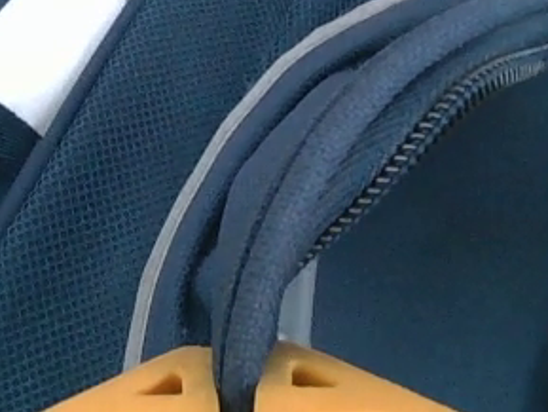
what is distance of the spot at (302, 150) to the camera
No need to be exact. 9 centimeters.
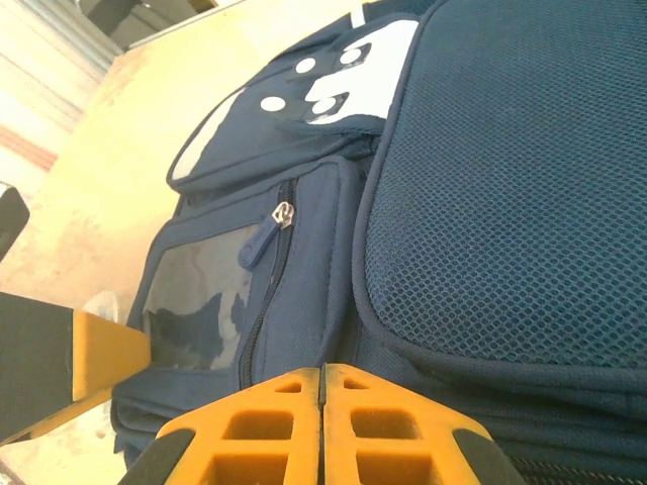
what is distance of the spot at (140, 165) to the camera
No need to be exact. 51 centimeters.
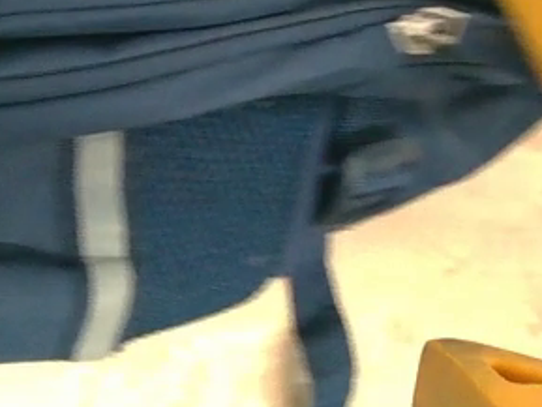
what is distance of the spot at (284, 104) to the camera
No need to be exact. 20 centimeters.
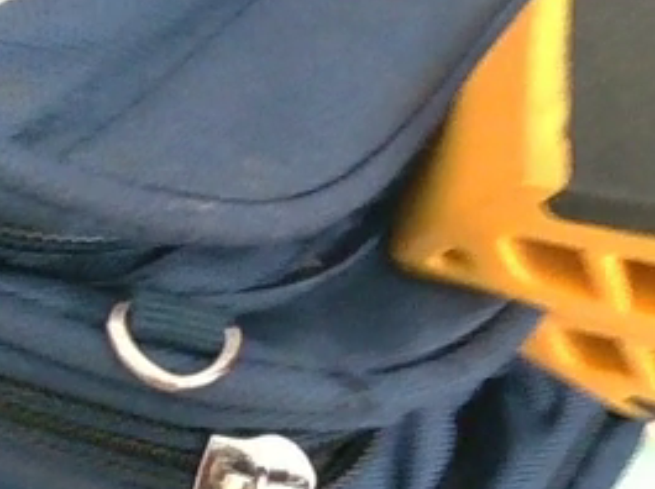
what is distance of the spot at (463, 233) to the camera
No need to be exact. 12 centimeters.
